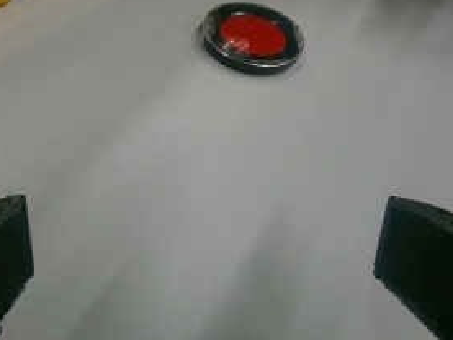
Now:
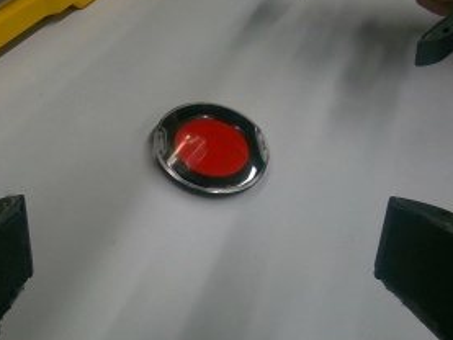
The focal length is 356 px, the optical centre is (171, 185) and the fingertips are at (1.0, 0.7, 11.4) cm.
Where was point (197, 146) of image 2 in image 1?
[240, 33]
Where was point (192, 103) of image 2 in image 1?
[235, 2]
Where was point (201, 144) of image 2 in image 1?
[244, 33]
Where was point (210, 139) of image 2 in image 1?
[251, 30]
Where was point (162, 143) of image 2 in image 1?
[210, 26]
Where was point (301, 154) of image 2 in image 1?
[334, 53]
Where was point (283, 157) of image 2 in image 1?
[316, 54]
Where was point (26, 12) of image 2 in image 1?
out of view
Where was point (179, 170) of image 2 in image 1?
[224, 48]
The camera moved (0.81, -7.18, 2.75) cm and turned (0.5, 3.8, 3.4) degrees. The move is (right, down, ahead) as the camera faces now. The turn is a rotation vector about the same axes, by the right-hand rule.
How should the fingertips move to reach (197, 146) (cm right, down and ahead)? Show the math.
In image 1: (240, 33)
Lens distortion: small
With the camera's turn undone = (240, 33) rotated by (-0.5, -3.8, -3.4) degrees = (207, 35)
Disparity in y = 35 - 146 = -111 px
Pixels from centre = 35 - 185 = -150 px
Depth = (focal length * move down - pixels from centre * move ahead) / disparity = (356 * (-7.18) - (-150) * 2.75) / (-111) = (-2556.08 - (-412.5)) / (-111) = -2143.58 / (-111) = 19.3 cm
Right of the camera = (x - centre x) * depth / focal length = (197 - 171) * 19.3 / 356 = 1.4 cm
Down from the camera = (y - centre y) * depth / focal length = (146 - 185) * 19.3 / 356 = -2.1 cm
Offset = (right, down, depth) - fingertips = (1.4, -2.1, 19.3) - (1.0, 0.7, 11.4) = (0.4, -2.8, 7.9) cm
Between the fingers? no
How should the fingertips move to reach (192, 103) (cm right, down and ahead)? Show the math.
In image 1: (235, 2)
Lens distortion: small
With the camera's turn undone = (235, 2) rotated by (-0.5, -3.8, -3.4) degrees = (200, 5)
Disparity in y = 5 - 103 = -98 px
Pixels from centre = 5 - 185 = -180 px
Depth = (focal length * move down - pixels from centre * move ahead) / disparity = (356 * (-7.18) - (-180) * 2.75) / (-98) = (-2556.08 - (-495)) / (-98) = -2061.08 / (-98) = 21.0 cm
Right of the camera = (x - centre x) * depth / focal length = (192 - 171) * 21.0 / 356 = 1.2 cm
Down from the camera = (y - centre y) * depth / focal length = (103 - 185) * 21.0 / 356 = -4.8 cm
Offset = (right, down, depth) - fingertips = (1.2, -4.8, 21.0) - (1.0, 0.7, 11.4) = (0.2, -5.5, 9.6) cm
Between the fingers? no
